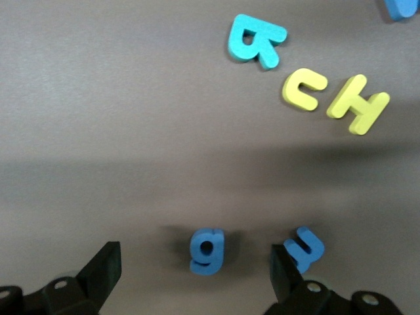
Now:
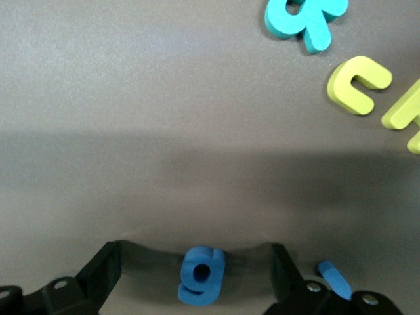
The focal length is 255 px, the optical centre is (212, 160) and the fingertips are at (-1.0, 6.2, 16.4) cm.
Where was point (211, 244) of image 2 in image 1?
[211, 224]
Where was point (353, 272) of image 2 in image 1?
[324, 232]
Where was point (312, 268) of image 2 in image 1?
[293, 234]
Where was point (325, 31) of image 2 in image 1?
[273, 54]
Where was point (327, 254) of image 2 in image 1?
[302, 221]
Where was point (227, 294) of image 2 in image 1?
[228, 263]
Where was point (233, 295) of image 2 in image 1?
[234, 264]
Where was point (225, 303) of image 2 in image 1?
[228, 271]
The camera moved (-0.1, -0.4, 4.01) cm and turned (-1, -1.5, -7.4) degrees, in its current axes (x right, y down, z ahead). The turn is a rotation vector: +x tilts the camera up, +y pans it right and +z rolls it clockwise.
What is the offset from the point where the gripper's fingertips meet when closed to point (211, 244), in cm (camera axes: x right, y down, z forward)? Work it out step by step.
Same point in image 1: (211, 224)
Lens distortion: small
With the camera's turn undone = (211, 224) rotated by (1, 1.5, 7.4) degrees = (210, 219)
Parallax in y = 219 - 244 = -25 px
Pixels from centre = 219 - 160 = 59 px
Depth = (focal length * move down - pixels from centre * move ahead) / parallax = (255 * (-0.4) - 59 * 4.01) / (-25) = (-102 - 236.59) / (-25) = -338.59 / (-25) = 13.5 cm
Right of the camera = (x - centre x) * depth / focal length = (211 - 212) * 13.5 / 255 = -0.1 cm
Down from the camera = (y - centre y) * depth / focal length = (244 - 160) * 13.5 / 255 = 4.4 cm
From the fingertips = (right, down, depth) - fingertips = (-0.1, 4.4, 13.5) - (-1.0, 6.2, 16.4) = (0.9, -1.8, -2.9) cm
Is that point where the fingertips would close? no
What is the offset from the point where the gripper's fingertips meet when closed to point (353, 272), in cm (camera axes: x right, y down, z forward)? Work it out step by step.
Same point in image 1: (324, 232)
Lens distortion: small
With the camera's turn undone = (324, 232) rotated by (1, 1.5, 7.4) degrees = (321, 242)
Parallax in x = 321 - 353 = -32 px
Pixels from centre = 321 - 212 = 109 px
Depth = (focal length * move right - pixels from centre * move ahead) / parallax = (255 * (-0.1) - 109 * 4.01) / (-32) = (-25.5 - 437.09) / (-32) = -462.59 / (-32) = 14.5 cm
Right of the camera ≈ 8.2 cm
Down from the camera ≈ 6.4 cm
From the fingertips = (right, down, depth) - fingertips = (8.2, 6.4, 14.5) - (-1.0, 6.2, 16.4) = (9.2, 0.2, -1.9) cm
Is that point where the fingertips would close? no
